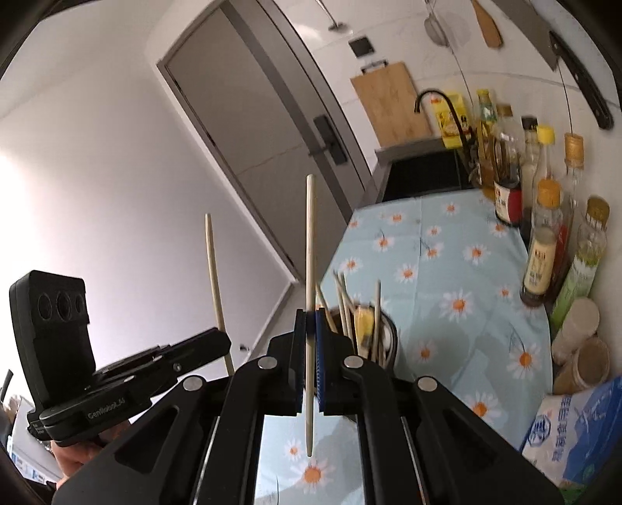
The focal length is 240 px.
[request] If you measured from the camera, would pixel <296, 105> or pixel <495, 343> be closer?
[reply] Pixel <495, 343>.
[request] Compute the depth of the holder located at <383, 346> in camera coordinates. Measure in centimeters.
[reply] 22.3 centimeters.
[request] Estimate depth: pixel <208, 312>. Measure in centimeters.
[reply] 142.6 centimeters.
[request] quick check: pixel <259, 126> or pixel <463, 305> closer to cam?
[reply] Pixel <463, 305>.
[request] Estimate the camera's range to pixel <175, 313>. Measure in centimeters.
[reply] 122.9 centimeters.
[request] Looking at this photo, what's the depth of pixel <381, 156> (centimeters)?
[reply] 102.5 centimeters.
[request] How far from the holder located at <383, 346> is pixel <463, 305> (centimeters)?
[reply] 21.3 centimeters.
